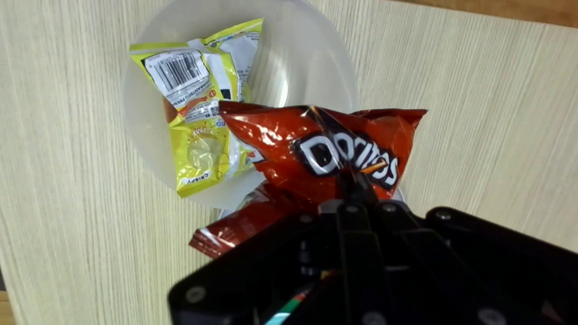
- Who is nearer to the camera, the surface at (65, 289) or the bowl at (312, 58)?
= bowl at (312, 58)
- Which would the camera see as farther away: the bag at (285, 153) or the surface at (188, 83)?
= surface at (188, 83)
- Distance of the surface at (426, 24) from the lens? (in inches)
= 14.6
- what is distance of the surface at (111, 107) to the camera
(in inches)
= 13.7
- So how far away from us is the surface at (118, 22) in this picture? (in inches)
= 12.6
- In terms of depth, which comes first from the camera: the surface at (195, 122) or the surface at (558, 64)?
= surface at (195, 122)
